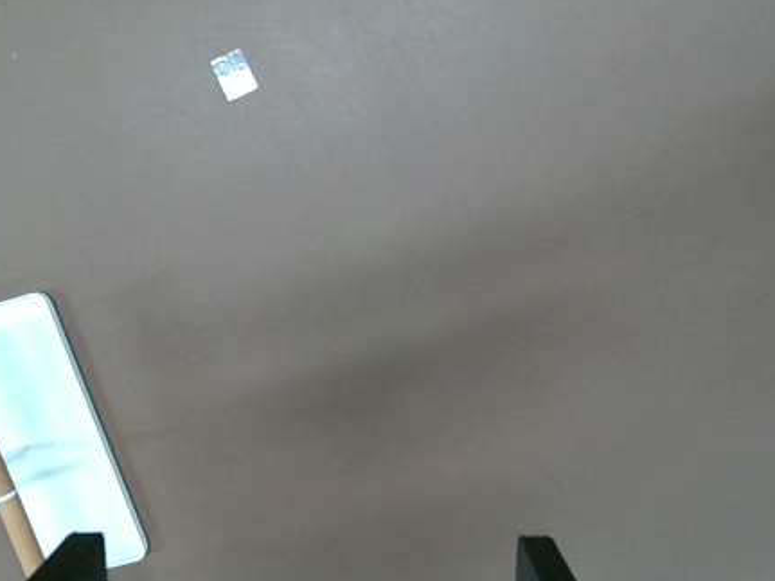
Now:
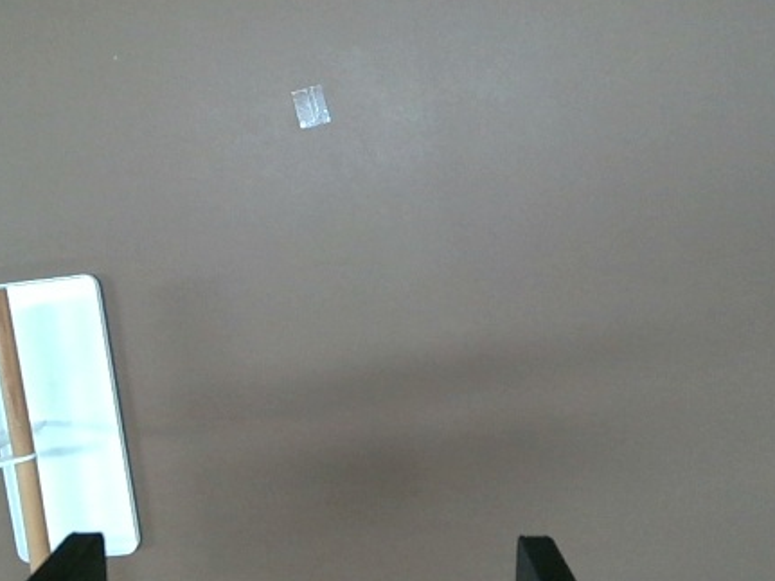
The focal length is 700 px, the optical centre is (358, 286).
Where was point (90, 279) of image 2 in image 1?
[40, 296]
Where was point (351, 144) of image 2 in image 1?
[284, 108]
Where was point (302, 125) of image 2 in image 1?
[229, 96]
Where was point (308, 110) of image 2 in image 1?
[232, 79]
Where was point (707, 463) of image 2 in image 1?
[704, 375]
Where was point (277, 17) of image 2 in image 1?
out of view
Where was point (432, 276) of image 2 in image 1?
[394, 233]
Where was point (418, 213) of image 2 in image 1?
[367, 169]
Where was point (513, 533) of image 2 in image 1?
[518, 476]
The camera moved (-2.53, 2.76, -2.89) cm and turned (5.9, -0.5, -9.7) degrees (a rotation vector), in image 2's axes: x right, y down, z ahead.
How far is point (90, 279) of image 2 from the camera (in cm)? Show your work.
In image 1: (40, 296)
Lens distortion: small
Corrected for the turn = (40, 296) rotated by (-5.9, 0.5, 9.7) degrees = (43, 315)
Shift in x = 43 - 90 = -47 px
Pixels from centre = 43 - 358 = -315 px
Depth = (focal length · move right - pixels from centre · move ahead) / shift = (700 · (-2.53) - (-315) · (-2.89)) / (-47) = (-1771 - 910.35) / (-47) = -2681.35 / (-47) = 57.0 cm
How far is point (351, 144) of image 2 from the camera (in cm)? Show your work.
In image 1: (284, 108)
Lens distortion: small
Corrected for the turn = (284, 108) rotated by (-5.9, 0.5, 9.7) degrees = (316, 174)
Shift in x = 316 - 351 = -35 px
Pixels from centre = 316 - 358 = -42 px
Depth = (focal length · move right - pixels from centre · move ahead) / shift = (700 · (-2.53) - (-42) · (-2.89)) / (-35) = (-1771 - 121.38) / (-35) = -1892.38 / (-35) = 54.1 cm
